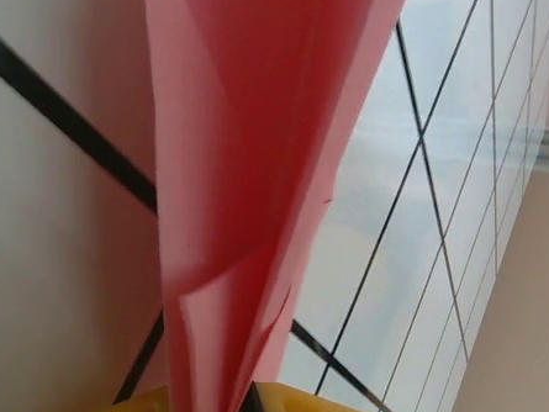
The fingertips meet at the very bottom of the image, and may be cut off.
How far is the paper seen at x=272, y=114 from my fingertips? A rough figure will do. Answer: 6 centimetres
